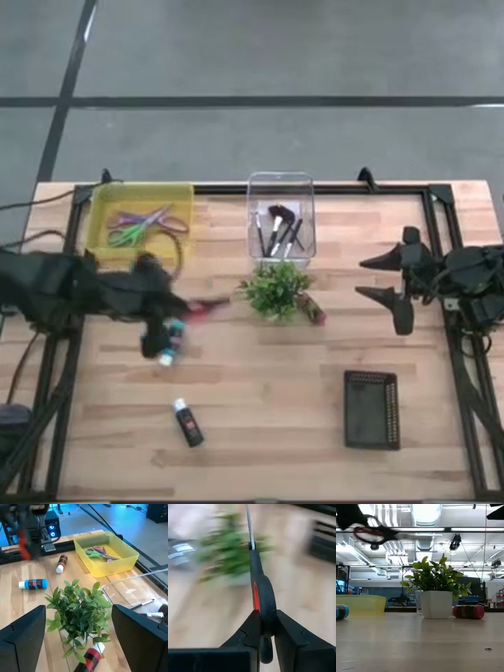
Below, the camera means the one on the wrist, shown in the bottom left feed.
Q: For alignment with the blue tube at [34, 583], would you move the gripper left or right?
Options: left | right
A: left
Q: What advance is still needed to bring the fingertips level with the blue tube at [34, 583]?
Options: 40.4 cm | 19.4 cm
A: 40.4 cm
